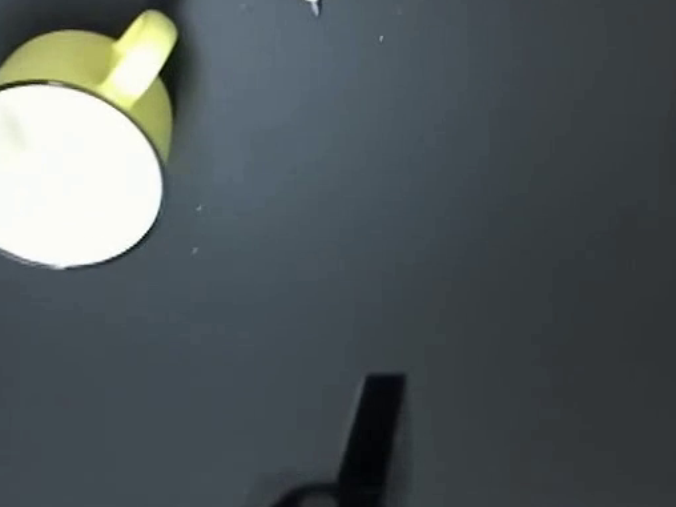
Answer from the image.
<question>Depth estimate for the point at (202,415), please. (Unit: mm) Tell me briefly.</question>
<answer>Looking through the camera, the point at (202,415) is about 665 mm away.</answer>
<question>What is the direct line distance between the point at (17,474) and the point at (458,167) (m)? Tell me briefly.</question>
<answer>Going straight from the point at (17,474) to the point at (458,167) covers 0.362 m.</answer>
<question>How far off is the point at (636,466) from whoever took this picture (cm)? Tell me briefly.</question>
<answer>The depth of the point at (636,466) is 70.9 cm.</answer>
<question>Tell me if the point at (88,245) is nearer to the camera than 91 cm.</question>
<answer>Yes</answer>
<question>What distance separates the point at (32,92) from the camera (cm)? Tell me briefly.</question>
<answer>In camera coordinates, the point at (32,92) has a depth of 45.1 cm.</answer>
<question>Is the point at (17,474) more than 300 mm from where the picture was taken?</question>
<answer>Yes</answer>
